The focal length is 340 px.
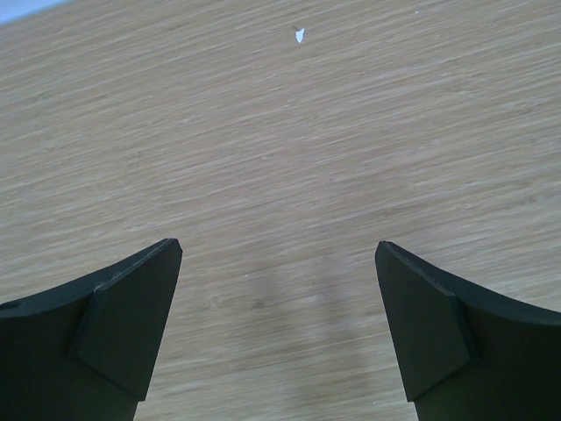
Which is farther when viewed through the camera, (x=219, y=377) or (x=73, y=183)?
(x=73, y=183)

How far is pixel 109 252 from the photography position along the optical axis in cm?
30.0

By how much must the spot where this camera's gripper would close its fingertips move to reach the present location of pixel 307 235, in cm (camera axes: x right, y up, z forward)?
(2.3, -0.2, 12.0)

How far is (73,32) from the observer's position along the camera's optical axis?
43.4cm

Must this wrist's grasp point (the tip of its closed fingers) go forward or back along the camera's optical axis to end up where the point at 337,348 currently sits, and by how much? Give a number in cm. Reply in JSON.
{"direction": "forward", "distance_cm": 8.5}

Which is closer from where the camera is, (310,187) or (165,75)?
(310,187)

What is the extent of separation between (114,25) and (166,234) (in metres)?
0.30

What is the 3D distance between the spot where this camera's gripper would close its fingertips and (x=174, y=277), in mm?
44

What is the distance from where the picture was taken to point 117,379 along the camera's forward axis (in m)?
0.10

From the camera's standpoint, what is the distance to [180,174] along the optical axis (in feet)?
1.04

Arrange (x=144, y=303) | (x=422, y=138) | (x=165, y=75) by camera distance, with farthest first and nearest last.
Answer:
(x=165, y=75) → (x=422, y=138) → (x=144, y=303)

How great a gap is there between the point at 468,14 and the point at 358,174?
195 millimetres

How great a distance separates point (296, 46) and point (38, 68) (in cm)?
32.5

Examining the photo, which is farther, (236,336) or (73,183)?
(73,183)

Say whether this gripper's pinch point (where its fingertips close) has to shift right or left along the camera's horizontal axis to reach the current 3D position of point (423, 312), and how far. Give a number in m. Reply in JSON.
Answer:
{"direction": "right", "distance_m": 0.045}

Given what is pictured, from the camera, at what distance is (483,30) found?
308 millimetres

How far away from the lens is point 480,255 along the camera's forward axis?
9.36 inches

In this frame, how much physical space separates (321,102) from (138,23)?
0.27 metres

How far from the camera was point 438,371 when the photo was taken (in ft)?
0.30

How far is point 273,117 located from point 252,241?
0.12 m

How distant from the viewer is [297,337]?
242 millimetres

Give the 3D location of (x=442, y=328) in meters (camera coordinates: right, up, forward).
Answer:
(0.042, -0.031, 0.090)

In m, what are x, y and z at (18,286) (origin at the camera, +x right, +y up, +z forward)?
(-0.237, -0.069, 0.306)

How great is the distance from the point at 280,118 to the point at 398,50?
129 millimetres

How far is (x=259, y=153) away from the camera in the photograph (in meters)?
0.31

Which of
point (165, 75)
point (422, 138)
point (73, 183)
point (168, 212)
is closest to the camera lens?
point (422, 138)

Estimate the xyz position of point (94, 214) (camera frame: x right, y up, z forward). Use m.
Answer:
(-0.175, -0.004, 0.319)
